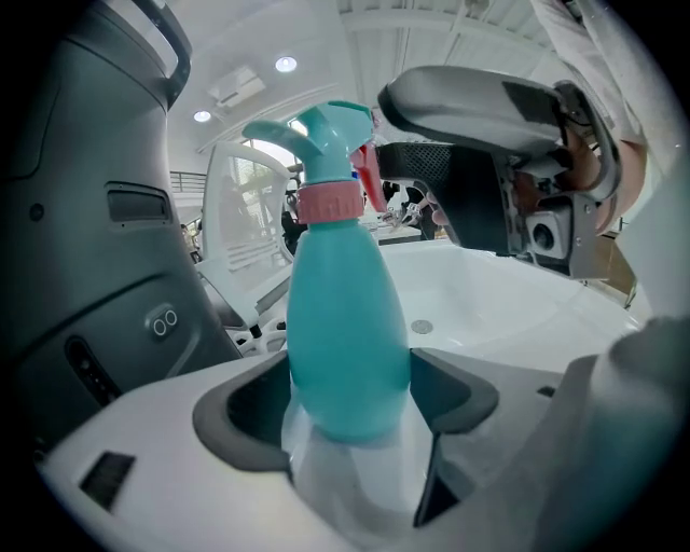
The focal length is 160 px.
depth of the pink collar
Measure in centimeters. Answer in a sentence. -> I'd estimate 7.6 centimeters.
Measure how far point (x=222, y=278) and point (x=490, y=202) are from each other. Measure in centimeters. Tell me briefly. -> Somewhere around 56.5 centimeters.
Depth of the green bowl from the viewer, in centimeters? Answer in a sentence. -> No green bowl in view, so I can't say.
